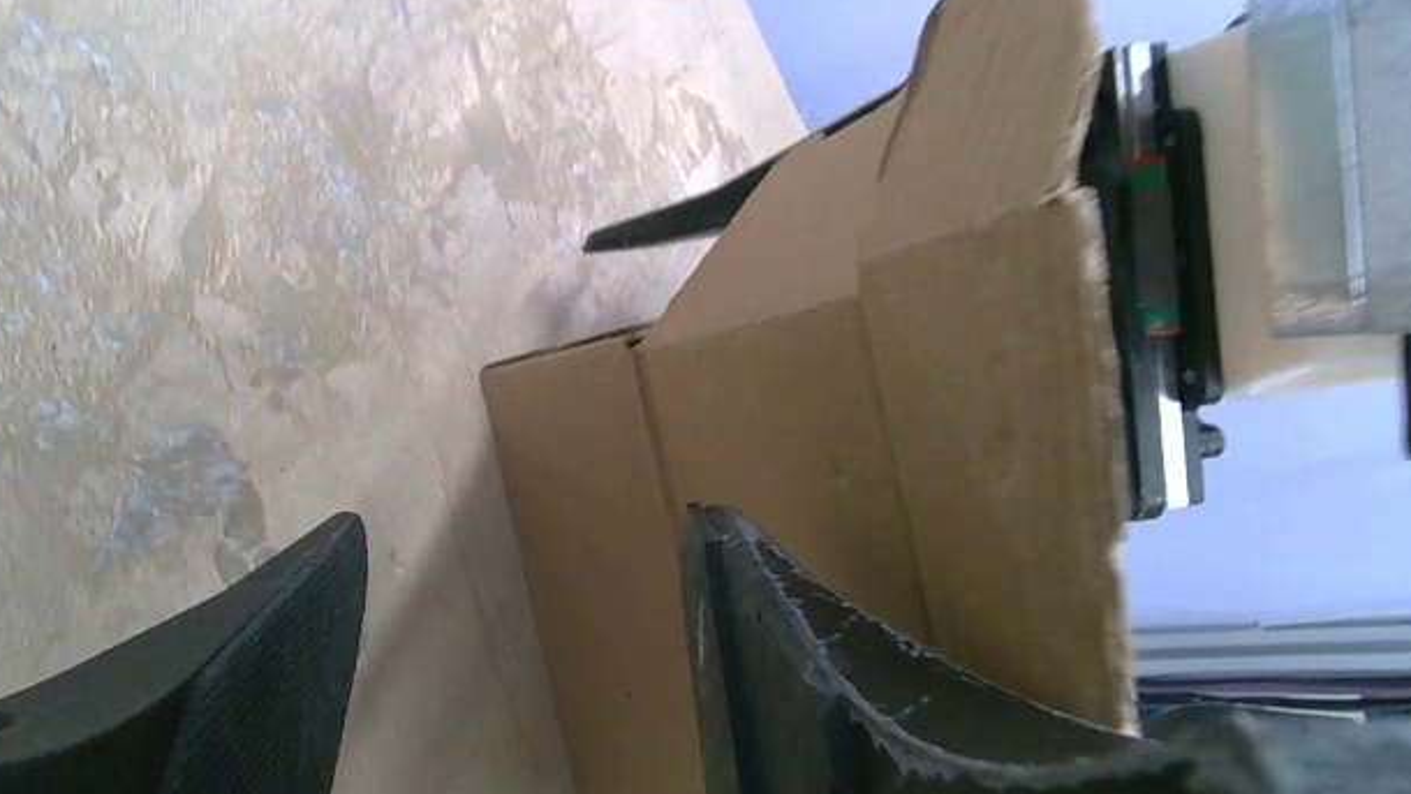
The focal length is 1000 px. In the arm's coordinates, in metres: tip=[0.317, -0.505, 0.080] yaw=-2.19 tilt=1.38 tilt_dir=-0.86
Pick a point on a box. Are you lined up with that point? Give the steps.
Box: at (736, 408)
Going straight down, the gripper lands at: (538, 521)
Error right in the picture ≈ 0.018 m
Error up in the picture ≈ 0.018 m
Picture right, in the arm's axes = (cos(yaw), sin(yaw)) = (cos(-2.19), sin(-2.19)) = (-0.580, -0.814)
Picture up, in the arm's axes = (-sin(yaw), cos(yaw)) = (0.814, -0.580)
Move = error right × picture right + error up × picture up = 0.018 × (-0.580, -0.814) + 0.018 × (0.814, -0.580) = (0.004, -0.025) m
Target = tip + move = (0.317, -0.505) + (0.004, -0.025) = (0.321, -0.530) m
Distance to move = √(0.004² + (-0.025)²) = 0.025 m
Lined up (within 0.02 m)? 0.025 ≥ 0.02, so no
